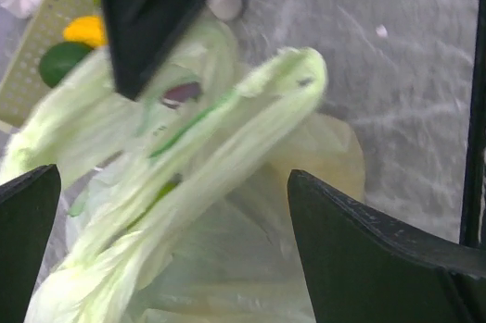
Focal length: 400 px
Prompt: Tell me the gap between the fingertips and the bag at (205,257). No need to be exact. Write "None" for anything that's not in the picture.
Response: Something like 140 mm.

